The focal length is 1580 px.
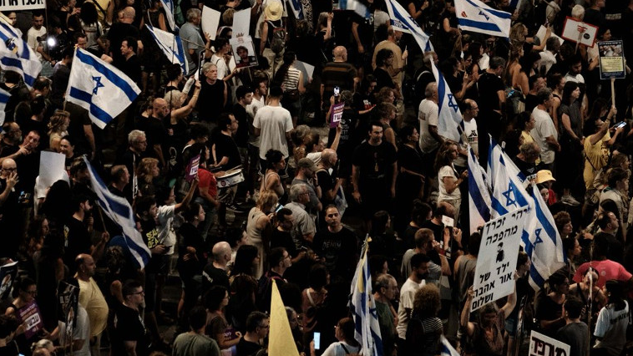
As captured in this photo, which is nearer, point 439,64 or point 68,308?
point 68,308

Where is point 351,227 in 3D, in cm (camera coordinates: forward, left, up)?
(1983, -44, -62)

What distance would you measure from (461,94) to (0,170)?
23.0ft

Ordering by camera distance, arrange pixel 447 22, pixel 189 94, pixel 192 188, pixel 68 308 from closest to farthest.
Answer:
1. pixel 68 308
2. pixel 192 188
3. pixel 189 94
4. pixel 447 22

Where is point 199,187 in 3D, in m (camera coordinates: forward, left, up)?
(17.49, 1.30, -0.11)

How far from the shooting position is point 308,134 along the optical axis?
1850 centimetres

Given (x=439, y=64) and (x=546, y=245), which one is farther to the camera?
(x=439, y=64)

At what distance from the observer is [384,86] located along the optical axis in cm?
2158

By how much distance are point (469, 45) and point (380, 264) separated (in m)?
7.00

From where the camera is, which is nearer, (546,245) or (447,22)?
(546,245)

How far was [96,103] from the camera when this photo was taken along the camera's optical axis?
61.0 ft

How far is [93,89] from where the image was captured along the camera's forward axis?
1853 centimetres

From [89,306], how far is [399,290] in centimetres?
339

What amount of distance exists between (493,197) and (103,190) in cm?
421

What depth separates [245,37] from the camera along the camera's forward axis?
856 inches

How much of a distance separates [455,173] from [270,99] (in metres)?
2.77

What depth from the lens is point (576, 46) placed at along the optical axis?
23877 millimetres

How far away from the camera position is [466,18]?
22780 millimetres

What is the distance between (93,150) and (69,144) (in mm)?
1800

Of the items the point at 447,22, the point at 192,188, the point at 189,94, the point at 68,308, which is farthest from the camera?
the point at 447,22

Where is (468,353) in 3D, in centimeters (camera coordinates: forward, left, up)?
(1462, -140, -161)

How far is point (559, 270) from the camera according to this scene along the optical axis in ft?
50.7

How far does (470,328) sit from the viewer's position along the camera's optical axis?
14.7 metres
